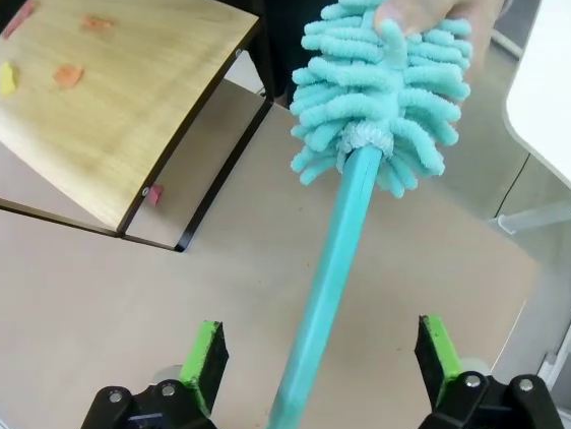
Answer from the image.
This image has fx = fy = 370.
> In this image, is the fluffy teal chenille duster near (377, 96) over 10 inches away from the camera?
no
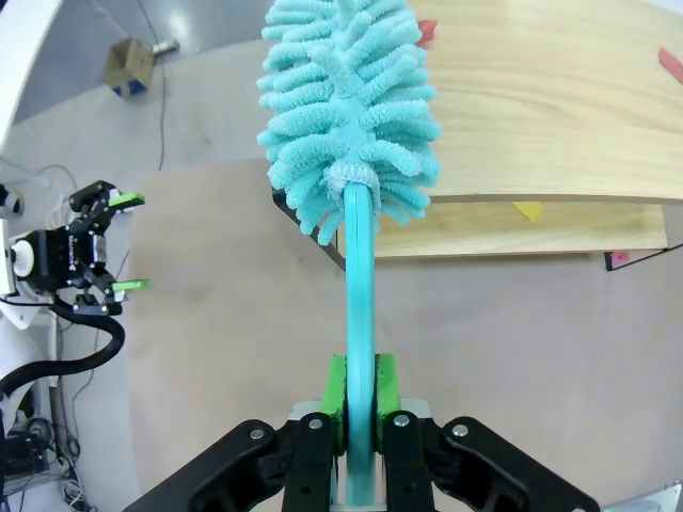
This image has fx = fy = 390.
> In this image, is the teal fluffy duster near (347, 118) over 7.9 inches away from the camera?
no
